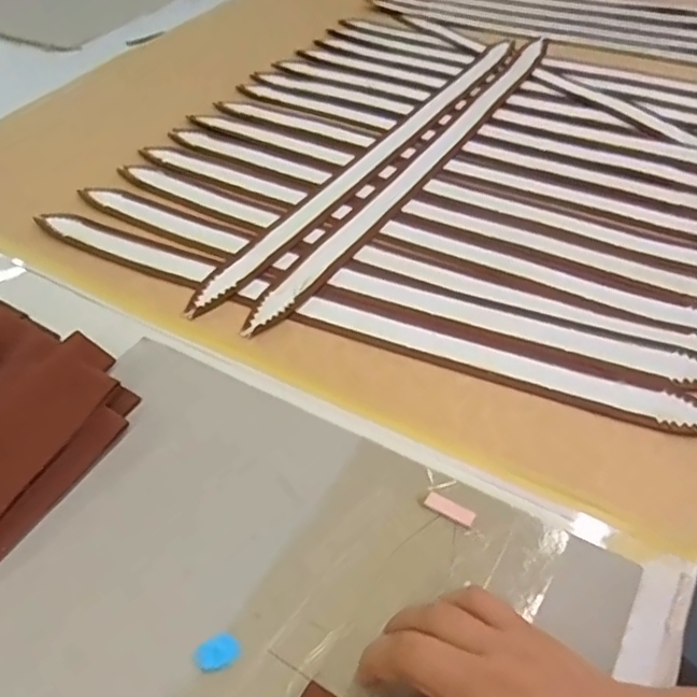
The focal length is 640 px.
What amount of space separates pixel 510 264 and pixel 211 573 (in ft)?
1.07

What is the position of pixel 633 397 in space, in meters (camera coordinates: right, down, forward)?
(0.186, 0.032, 0.418)

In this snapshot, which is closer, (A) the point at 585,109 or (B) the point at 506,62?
(A) the point at 585,109

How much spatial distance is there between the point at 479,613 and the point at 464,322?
8.84 inches

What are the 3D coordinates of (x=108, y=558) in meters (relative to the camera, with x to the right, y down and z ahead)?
(-0.138, 0.121, 0.368)

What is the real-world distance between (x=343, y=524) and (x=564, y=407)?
6.38 inches

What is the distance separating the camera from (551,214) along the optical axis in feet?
1.84

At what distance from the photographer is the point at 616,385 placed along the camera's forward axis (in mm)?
425

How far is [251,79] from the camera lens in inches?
30.67

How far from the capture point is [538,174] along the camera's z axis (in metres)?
0.60

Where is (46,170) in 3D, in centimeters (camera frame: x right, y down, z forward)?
(-30.8, -18.2, 65.3)

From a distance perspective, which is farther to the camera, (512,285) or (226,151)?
(226,151)

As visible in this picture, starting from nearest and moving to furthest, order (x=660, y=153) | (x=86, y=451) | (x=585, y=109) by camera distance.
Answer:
1. (x=86, y=451)
2. (x=660, y=153)
3. (x=585, y=109)

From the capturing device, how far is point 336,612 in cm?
34.1

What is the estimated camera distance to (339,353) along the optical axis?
461 millimetres

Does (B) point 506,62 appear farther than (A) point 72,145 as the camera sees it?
Yes

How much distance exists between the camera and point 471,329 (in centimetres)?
46.8

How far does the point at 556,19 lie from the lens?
84.4 centimetres

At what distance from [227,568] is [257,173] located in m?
0.40

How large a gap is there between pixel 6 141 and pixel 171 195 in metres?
0.24

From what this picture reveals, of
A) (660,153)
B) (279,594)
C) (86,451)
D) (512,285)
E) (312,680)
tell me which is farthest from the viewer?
(660,153)

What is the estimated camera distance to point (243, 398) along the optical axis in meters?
0.44

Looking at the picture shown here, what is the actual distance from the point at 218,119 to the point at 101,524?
0.48 metres
